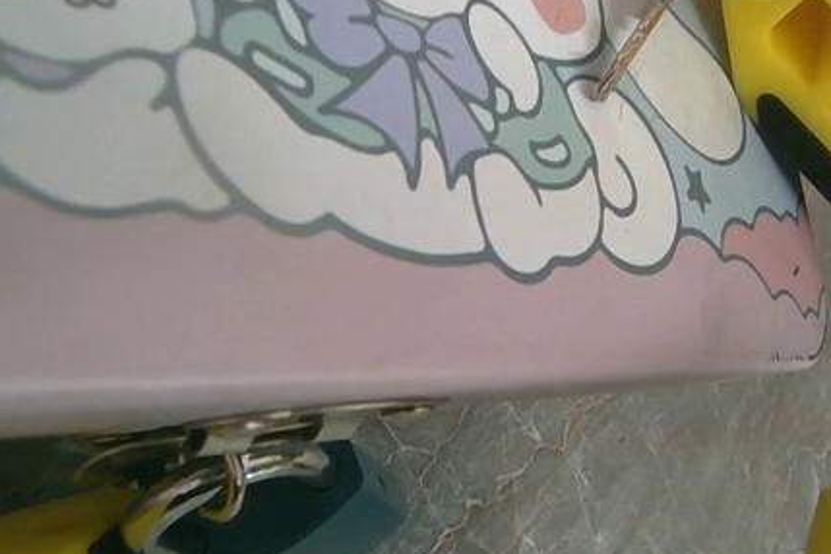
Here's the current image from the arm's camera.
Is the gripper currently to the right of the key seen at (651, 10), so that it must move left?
No
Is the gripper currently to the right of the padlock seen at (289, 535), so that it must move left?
Yes
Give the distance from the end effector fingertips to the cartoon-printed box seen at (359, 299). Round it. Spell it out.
Five centimetres
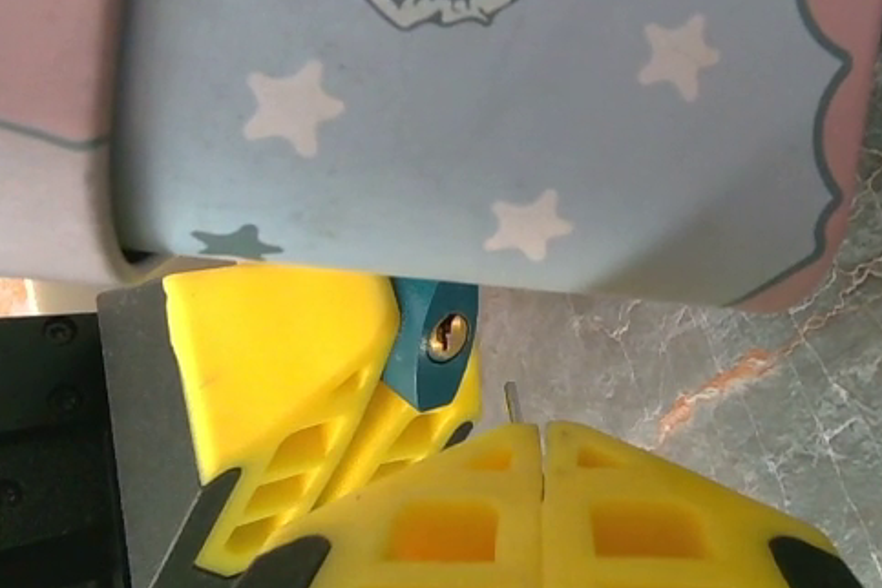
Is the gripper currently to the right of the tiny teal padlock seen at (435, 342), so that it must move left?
Yes
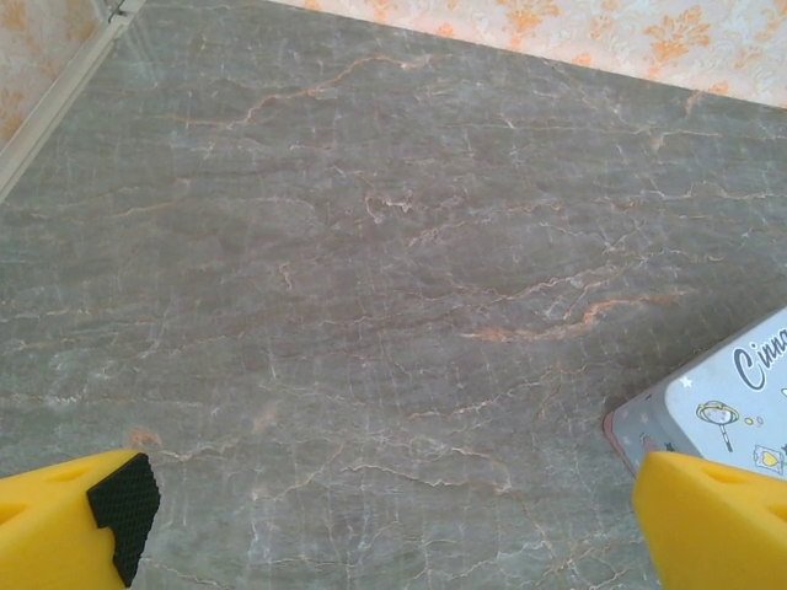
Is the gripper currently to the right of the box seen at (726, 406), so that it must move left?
No
